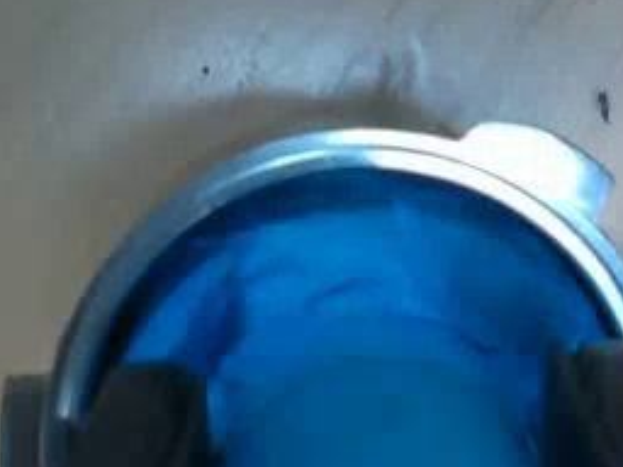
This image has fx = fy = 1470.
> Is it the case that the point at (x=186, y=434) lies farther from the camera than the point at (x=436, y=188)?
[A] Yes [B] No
B
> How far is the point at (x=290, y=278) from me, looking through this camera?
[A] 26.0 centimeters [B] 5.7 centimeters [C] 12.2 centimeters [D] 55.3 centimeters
C
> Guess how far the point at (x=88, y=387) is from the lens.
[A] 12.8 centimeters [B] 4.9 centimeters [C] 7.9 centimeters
A
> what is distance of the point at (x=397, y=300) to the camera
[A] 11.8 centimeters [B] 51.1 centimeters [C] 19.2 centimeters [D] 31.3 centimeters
A
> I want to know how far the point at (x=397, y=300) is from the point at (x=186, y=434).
2.1 centimeters.
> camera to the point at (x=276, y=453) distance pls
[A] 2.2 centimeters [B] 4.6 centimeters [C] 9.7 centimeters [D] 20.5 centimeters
C
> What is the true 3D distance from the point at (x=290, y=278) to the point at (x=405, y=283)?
1.0 centimeters.
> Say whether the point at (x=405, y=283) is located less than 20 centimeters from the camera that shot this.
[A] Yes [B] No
A
